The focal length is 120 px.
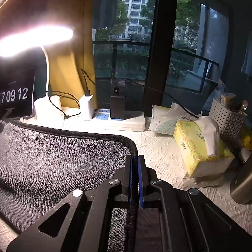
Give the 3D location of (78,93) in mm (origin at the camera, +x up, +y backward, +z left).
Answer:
(99, -335, 144)

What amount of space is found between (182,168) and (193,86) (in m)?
2.12

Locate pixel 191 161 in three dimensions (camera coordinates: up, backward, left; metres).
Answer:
(-0.059, -0.173, -0.109)

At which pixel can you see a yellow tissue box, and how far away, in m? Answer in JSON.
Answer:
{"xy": [200, 147], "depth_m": 0.170}

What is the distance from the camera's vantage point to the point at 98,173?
12.3 centimetres

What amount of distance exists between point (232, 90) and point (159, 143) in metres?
1.93

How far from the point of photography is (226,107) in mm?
229

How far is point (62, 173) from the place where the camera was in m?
0.12

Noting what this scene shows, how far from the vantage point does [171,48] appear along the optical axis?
32.7 centimetres

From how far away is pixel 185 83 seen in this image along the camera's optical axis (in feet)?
6.40

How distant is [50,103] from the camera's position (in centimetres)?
30.0

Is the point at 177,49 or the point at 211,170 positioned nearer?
the point at 211,170

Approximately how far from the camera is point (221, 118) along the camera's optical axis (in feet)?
0.80

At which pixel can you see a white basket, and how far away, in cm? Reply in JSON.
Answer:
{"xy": [229, 118], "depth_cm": 22.4}

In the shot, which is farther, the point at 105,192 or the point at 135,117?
the point at 135,117

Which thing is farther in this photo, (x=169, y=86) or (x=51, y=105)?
(x=169, y=86)

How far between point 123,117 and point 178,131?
0.491ft

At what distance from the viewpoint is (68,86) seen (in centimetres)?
32.4

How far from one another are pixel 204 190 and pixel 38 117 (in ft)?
1.57
